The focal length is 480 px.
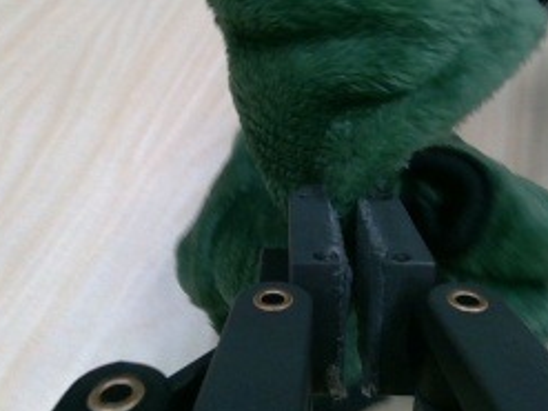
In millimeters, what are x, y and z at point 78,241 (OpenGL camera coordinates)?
(-90, -16, -228)

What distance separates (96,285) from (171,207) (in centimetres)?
5.0

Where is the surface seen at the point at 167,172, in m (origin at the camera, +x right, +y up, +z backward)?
(-0.054, 0.017, -0.251)

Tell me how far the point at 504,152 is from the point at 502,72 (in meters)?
0.188

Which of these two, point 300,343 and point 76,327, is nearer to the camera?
point 300,343

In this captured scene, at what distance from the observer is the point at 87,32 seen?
1.047 feet

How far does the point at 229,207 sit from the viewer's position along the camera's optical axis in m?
0.150

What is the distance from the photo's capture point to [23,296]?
8.35 inches

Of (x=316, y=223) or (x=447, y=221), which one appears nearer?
(x=316, y=223)

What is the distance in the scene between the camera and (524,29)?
0.089 metres

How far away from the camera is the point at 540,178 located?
24.7 cm

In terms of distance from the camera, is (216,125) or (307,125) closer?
(307,125)

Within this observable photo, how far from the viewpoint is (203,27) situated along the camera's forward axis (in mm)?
321

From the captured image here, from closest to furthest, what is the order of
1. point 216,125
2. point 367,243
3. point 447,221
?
point 367,243
point 447,221
point 216,125

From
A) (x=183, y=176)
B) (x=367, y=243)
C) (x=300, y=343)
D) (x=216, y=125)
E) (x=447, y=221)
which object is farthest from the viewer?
(x=216, y=125)

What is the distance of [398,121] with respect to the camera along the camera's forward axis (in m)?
0.092

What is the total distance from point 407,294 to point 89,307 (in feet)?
0.551

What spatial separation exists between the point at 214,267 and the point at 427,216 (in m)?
0.068

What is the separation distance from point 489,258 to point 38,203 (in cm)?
20.7

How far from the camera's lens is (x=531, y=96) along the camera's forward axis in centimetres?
28.3

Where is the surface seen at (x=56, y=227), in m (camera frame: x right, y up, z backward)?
(-0.102, -0.010, -0.232)

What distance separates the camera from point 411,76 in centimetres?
9.0

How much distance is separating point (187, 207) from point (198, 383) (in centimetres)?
17.7
